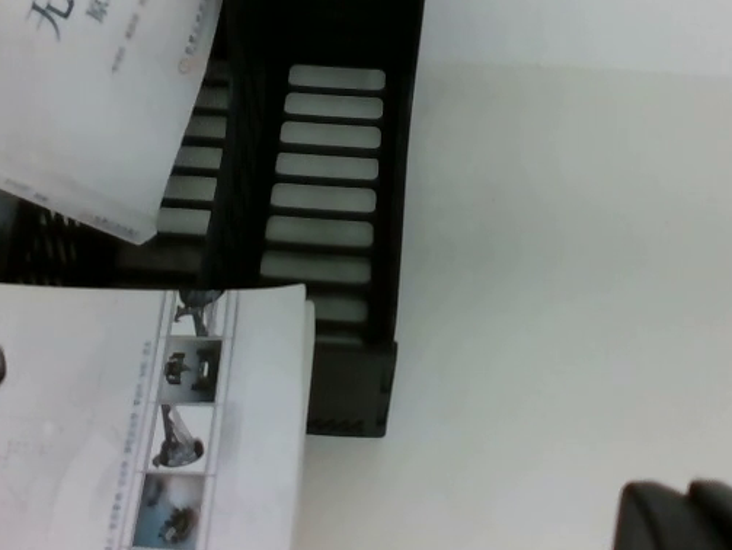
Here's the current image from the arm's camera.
Q: Quick one: depth of the point at (526, 25)?
a) 94 inches
b) 195 inches
c) 46 inches
d) 22 inches
A: d
Q: Give me the depth of the point at (82, 504).
a) 12 inches
b) 6 inches
A: a
Q: Tell me the distance from the viewpoint to the point at (578, 141).
a) 22 inches
b) 15 inches
c) 11 inches
A: a
